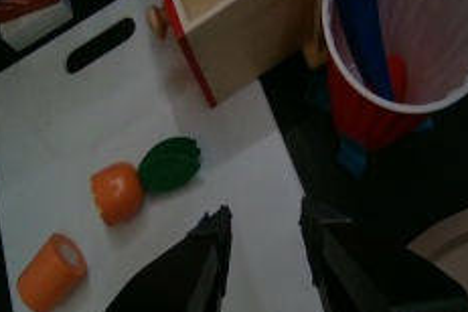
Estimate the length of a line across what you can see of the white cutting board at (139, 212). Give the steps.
Real span: about 27.9 cm
Edge pixels: (3, 234), (301, 187)
Span in the image = sqrt((301 - 3)^2 + (234 - 187)^2) = 302 px
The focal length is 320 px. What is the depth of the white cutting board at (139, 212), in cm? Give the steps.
Distance = focal length * real span / span in the image = 320 * 27.9 / 302 = 29.6 cm
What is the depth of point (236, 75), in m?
0.28
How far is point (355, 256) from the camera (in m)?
0.09
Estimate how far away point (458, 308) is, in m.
0.07
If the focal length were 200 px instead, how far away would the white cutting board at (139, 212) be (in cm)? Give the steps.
Distance = focal length * real span / span in the image = 200 * 27.9 / 302 = 18.5 cm
